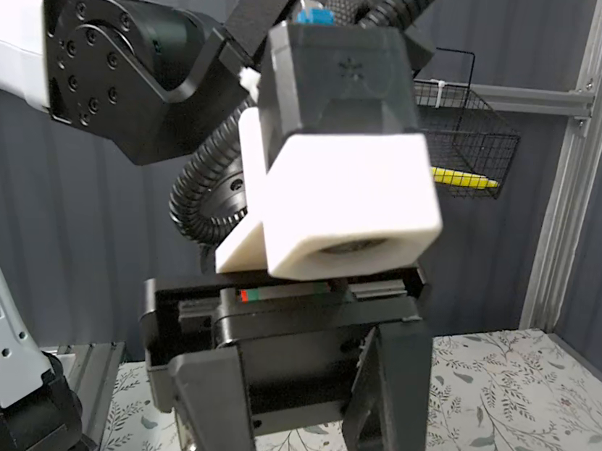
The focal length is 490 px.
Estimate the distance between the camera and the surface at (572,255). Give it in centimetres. The z-distance from the camera to the surface at (572,255) is 81.9 cm.
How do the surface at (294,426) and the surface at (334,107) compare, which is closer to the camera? Out of the surface at (294,426) and the surface at (334,107), closest to the camera is the surface at (334,107).
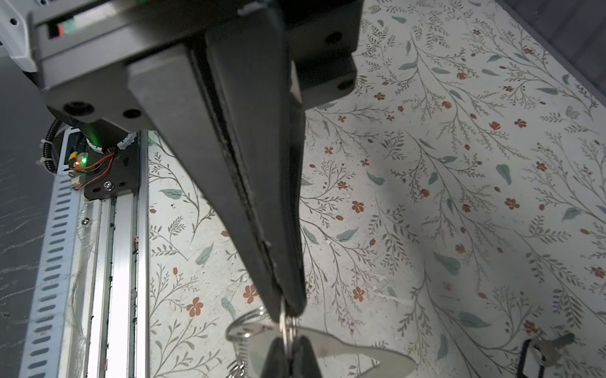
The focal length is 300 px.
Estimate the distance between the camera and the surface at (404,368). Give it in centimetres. The z-distance from the camera to the surface at (404,368) is 30.8 cm.
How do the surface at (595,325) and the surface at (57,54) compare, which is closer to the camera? Out of the surface at (595,325) and the surface at (57,54), closest to the camera is the surface at (57,54).
